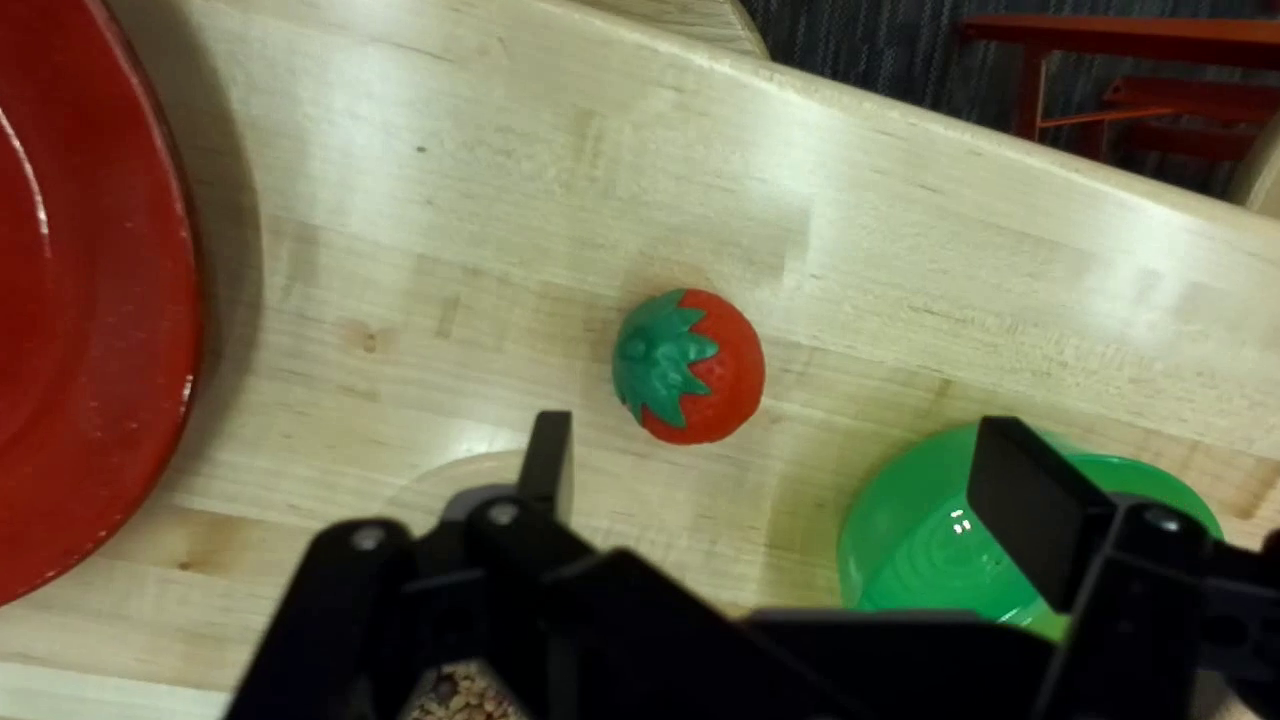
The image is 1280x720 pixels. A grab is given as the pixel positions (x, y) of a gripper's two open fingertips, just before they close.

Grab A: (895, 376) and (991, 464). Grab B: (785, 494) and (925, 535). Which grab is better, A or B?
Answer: B

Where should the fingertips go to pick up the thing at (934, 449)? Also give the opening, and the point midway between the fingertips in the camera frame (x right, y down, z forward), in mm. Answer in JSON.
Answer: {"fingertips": [[803, 580], [971, 419]], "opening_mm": 76, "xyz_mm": [79, 46, 238]}

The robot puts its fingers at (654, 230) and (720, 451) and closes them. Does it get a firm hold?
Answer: Yes

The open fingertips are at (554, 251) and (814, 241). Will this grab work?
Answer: No

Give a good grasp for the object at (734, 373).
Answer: [[580, 387], [785, 313]]

